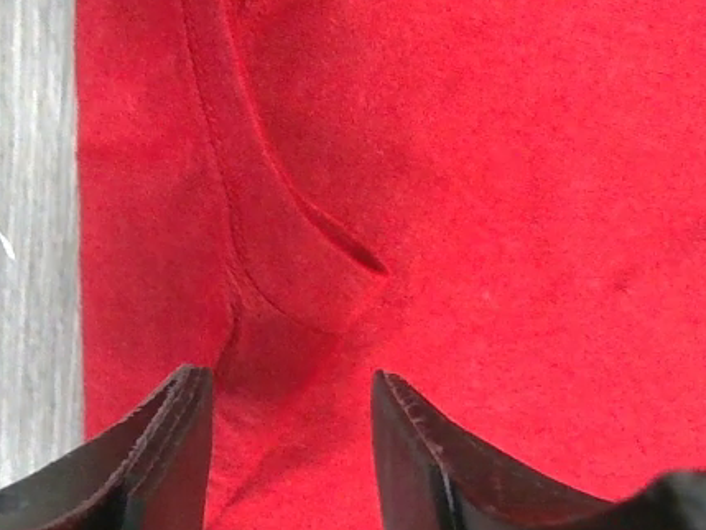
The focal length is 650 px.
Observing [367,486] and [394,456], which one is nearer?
[394,456]

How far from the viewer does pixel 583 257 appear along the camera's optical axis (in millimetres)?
165

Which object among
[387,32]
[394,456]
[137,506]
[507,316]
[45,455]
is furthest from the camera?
[45,455]

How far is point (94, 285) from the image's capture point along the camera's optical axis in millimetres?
171

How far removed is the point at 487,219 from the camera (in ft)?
0.53

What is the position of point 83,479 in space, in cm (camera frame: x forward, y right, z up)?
(7.9, -3.5, -2.8)

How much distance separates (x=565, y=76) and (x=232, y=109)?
0.252ft

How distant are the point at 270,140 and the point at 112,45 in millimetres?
43

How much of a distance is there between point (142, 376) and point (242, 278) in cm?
4.3

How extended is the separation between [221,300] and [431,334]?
0.06 m

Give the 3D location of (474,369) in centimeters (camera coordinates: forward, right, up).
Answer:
(17.5, 3.3, -2.8)

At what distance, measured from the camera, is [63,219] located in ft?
0.55

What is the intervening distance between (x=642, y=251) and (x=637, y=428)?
0.168 feet

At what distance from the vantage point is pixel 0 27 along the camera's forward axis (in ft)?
0.50

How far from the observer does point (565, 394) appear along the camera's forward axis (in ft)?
0.58

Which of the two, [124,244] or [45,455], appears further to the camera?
[45,455]

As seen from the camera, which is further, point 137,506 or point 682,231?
point 682,231

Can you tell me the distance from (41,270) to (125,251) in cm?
2.6

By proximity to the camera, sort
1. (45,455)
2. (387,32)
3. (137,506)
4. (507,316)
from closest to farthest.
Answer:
1. (137,506)
2. (387,32)
3. (507,316)
4. (45,455)

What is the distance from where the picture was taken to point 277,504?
0.19m

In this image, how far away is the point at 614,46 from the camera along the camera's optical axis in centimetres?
15.0

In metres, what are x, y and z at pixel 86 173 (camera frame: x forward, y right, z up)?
(0.161, -0.068, 0.023)

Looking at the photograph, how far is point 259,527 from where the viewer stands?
0.637 ft
